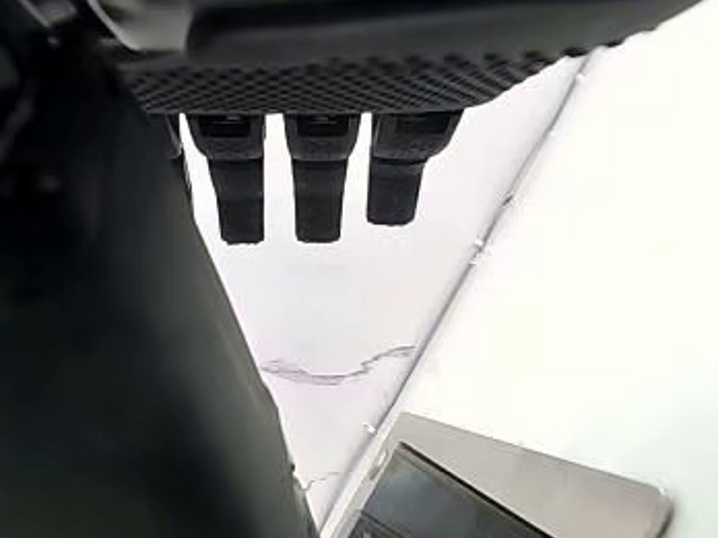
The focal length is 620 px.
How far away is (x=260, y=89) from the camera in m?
0.07

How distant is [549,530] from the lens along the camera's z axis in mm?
180

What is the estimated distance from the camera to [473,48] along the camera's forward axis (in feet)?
0.21

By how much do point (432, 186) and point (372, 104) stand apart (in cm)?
52.3

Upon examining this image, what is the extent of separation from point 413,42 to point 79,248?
3.6 cm

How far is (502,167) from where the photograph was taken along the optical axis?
60.6 cm

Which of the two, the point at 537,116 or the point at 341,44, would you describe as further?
the point at 537,116

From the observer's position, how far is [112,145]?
0.05 metres

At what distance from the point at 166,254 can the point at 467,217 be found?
1.829 ft

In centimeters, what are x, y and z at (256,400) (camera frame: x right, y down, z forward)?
(-1.2, 1.5, 7.2)

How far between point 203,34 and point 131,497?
0.04 m

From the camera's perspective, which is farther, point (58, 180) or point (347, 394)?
point (347, 394)

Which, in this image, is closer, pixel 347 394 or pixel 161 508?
pixel 161 508

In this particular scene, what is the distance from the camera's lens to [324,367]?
0.57 m

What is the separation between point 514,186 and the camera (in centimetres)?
60.5

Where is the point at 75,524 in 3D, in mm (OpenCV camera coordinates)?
(-27, 24, 56)

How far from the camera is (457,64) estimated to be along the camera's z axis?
0.07 m

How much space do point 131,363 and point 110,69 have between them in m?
0.03

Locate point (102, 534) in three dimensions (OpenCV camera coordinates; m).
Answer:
(-0.025, 0.026, 0.058)

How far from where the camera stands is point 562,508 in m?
0.18

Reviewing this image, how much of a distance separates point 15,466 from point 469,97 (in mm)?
66
